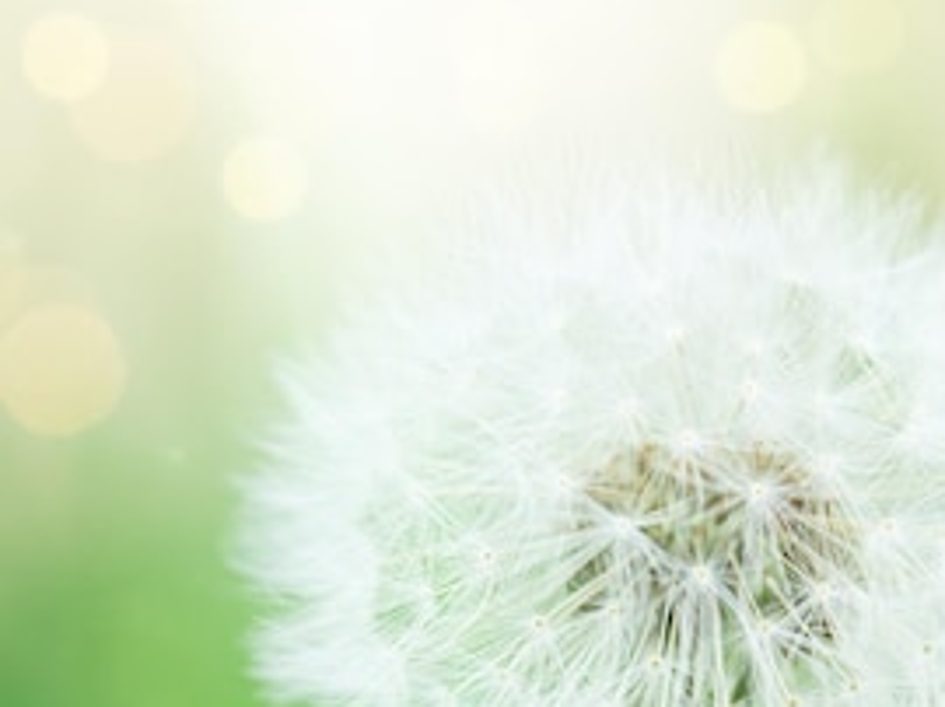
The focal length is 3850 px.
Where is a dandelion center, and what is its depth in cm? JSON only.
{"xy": [719, 558], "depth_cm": 18.8}
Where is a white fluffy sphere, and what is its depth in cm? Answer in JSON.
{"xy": [708, 568], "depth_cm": 18.7}
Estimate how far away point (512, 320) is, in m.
0.201
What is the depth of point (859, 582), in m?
0.192
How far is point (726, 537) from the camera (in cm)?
18.9
